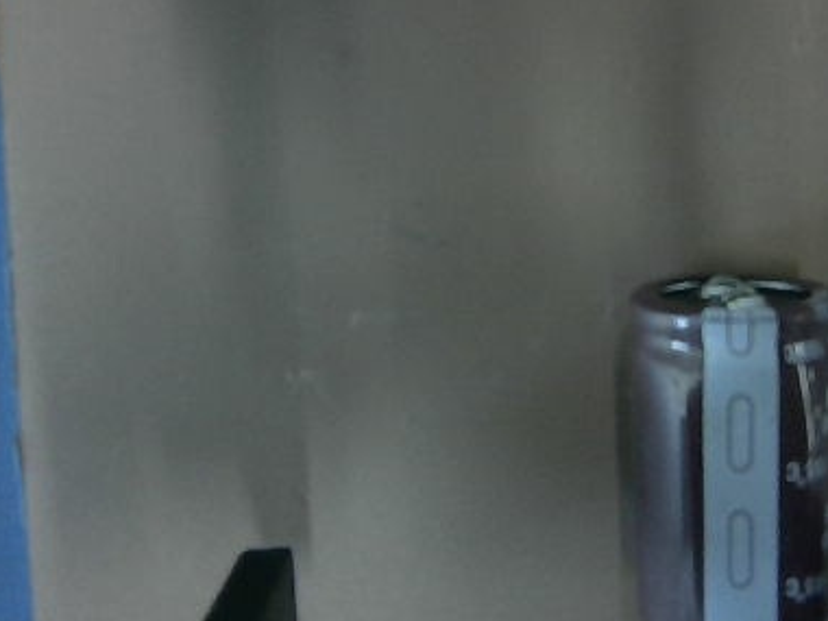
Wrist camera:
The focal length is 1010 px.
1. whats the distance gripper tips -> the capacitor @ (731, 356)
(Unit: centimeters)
4.5 cm
